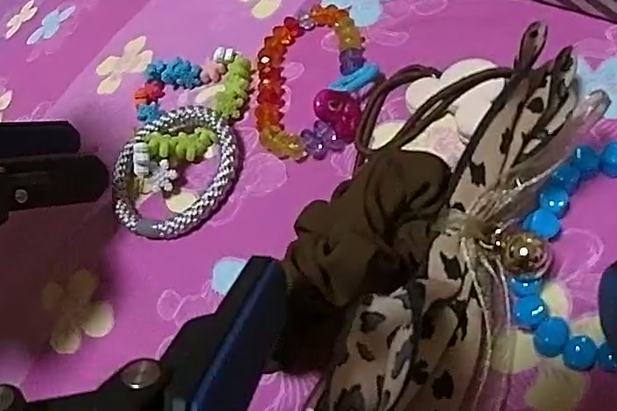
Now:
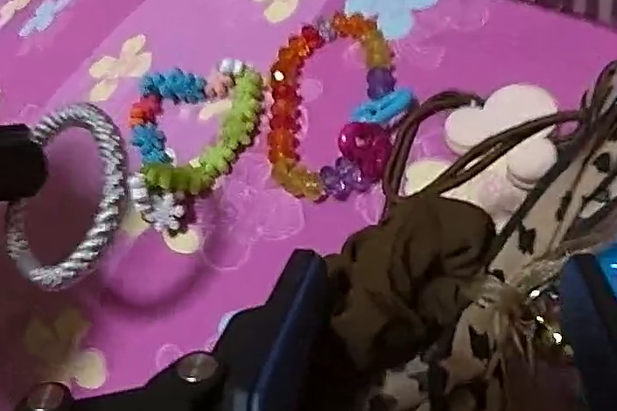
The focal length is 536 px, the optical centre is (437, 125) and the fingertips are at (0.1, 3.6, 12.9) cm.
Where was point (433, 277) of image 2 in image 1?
[404, 219]
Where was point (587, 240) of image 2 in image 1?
[528, 168]
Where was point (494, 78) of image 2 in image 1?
[452, 54]
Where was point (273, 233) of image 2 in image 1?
[260, 189]
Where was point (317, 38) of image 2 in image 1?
[297, 28]
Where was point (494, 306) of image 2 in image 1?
[460, 233]
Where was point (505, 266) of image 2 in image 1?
[463, 198]
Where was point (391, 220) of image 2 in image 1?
[361, 171]
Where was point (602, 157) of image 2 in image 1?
[535, 101]
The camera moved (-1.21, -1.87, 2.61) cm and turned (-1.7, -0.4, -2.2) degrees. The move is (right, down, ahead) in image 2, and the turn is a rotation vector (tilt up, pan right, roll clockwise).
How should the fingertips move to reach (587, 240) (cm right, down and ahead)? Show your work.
Match in image 1: (528, 168)
Lens distortion: small
Without the rotation = (528, 168) rotated by (1.7, 0.4, 2.2) degrees = (530, 156)
Disparity in y = 156 − 240 = -84 px
Pixels from centre = 156 − 125 = 31 px
Depth = (focal length × move down − pixels from centre × move ahead) / disparity = (536 × (-1.87) − 31 × 2.61) / (-84) = (-1002.32 − 80.91) / (-84) = -1083.23 / (-84) = 12.9 cm
Right of the camera ≈ 3.8 cm
Down from the camera ≈ 2.9 cm
Offset = (right, down, depth) − fingertips = (3.8, 2.9, 12.9) − (0.1, 3.6, 12.9) = (3.7, -0.7, 0.0) cm
If I closed now, would that point be between the fingertips? maybe
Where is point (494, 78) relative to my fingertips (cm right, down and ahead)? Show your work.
Match in image 1: (452, 54)
Lens distortion: small
Without the rotation = (452, 54) rotated by (1.7, 0.4, 2.2) degrees = (459, 38)
Disparity in y = 38 − 78 = -40 px
Pixels from centre = 38 − 125 = -87 px
Depth = (focal length × move down − pixels from centre × move ahead) / disparity = (536 × (-1.87) − (-87) × 2.61) / (-40) = (-1002.32 − (-227.07)) / (-40) = -775.25 / (-40) = 19.4 cm
Right of the camera = (x − centre x) × depth / focal length = (494 − 437) × 19.4 / 536 = 2.1 cm
Down from the camera = (y − centre y) × depth / focal length = (78 − 125) × 19.4 / 536 = -1.7 cm
Offset = (right, down, depth) − fingertips = (2.1, -1.7, 19.4) − (0.1, 3.6, 12.9) = (2.0, -5.3, 6.5) cm
If I closed now, would that point be between the fingertips? no
